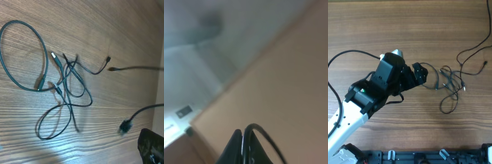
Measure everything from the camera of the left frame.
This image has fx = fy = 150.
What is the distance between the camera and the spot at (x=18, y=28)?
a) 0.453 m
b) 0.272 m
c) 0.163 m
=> b
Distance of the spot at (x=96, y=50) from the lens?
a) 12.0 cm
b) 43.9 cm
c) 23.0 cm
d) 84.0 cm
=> b
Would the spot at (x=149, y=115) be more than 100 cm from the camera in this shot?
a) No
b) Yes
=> a
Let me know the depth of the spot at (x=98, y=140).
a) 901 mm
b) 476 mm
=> b
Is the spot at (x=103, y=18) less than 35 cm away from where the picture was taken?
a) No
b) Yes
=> a
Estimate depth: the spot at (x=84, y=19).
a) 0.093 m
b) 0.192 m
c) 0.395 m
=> c
